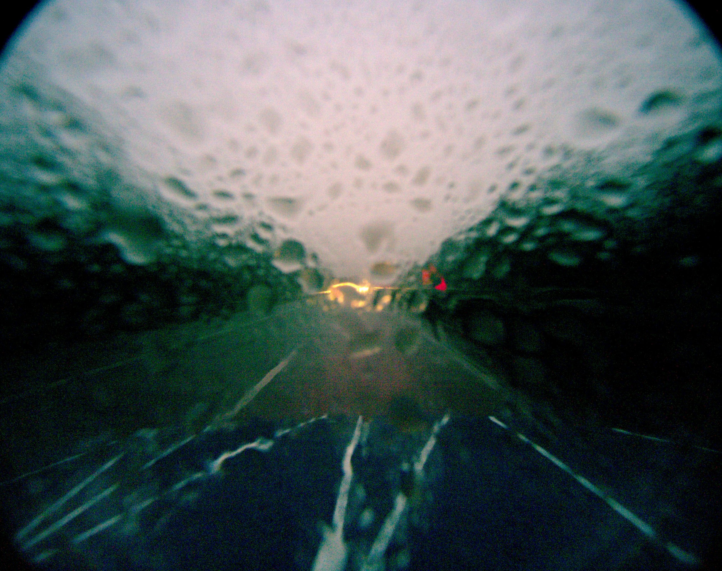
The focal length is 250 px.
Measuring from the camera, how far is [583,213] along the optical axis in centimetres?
4509

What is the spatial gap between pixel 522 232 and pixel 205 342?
2466 inches

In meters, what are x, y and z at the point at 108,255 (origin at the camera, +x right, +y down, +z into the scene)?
(-20.95, -2.68, 20.94)

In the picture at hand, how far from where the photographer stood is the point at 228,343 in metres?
8.14

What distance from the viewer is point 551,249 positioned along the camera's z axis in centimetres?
4171

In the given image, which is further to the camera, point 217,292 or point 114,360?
point 217,292

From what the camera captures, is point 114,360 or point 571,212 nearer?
point 114,360

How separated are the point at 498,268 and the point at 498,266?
1747 mm

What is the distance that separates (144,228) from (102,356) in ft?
107

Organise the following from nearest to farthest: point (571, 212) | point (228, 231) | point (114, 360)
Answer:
1. point (114, 360)
2. point (571, 212)
3. point (228, 231)

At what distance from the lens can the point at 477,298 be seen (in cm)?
855

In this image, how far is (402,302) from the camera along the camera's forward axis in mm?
20233

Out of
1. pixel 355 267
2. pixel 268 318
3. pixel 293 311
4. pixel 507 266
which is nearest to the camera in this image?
pixel 355 267

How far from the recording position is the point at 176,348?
25.3ft

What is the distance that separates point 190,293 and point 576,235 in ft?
184

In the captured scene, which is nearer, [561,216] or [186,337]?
[186,337]

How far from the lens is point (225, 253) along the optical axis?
7500 cm

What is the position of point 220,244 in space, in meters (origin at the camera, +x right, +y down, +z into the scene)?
(-41.83, -12.81, 74.79)

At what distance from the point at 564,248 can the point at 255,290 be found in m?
53.2

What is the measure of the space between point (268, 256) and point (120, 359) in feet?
251

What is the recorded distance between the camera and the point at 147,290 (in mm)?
22836

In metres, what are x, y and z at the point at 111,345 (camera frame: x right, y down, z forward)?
(-8.48, 1.93, 8.55)

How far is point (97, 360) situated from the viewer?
6.55 metres
